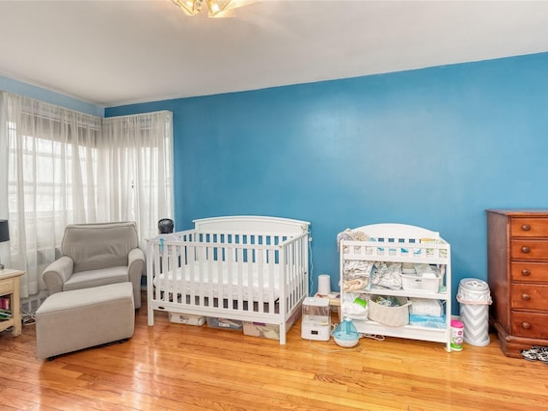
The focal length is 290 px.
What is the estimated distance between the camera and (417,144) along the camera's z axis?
275cm

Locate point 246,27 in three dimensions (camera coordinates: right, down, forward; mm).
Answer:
(-192, -1262, 2096)

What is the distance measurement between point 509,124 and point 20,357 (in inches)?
173

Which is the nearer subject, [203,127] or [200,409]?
[200,409]

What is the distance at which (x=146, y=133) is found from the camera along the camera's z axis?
3667mm

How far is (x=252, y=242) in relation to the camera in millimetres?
3316

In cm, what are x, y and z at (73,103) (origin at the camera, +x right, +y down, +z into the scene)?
(-240, -123, 365)

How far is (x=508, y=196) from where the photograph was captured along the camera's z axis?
250 centimetres

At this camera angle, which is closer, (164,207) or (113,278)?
(113,278)

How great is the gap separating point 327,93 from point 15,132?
3.12 meters

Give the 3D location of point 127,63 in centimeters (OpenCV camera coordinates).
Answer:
(-131, -127, 270)

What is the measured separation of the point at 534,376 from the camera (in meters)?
1.85

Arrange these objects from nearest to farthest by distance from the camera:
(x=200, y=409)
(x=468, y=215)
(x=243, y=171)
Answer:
1. (x=200, y=409)
2. (x=468, y=215)
3. (x=243, y=171)

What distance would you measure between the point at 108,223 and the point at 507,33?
13.7ft

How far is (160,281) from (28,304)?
151cm

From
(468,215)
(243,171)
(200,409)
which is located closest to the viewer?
(200,409)

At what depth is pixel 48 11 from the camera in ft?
6.44

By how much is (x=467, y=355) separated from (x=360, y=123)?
2.18 metres

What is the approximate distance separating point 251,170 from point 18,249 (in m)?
2.43

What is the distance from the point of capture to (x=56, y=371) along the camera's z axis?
2109mm

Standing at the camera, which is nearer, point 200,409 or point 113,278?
point 200,409

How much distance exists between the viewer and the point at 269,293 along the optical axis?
8.02ft

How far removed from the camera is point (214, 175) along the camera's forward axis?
3.51 metres
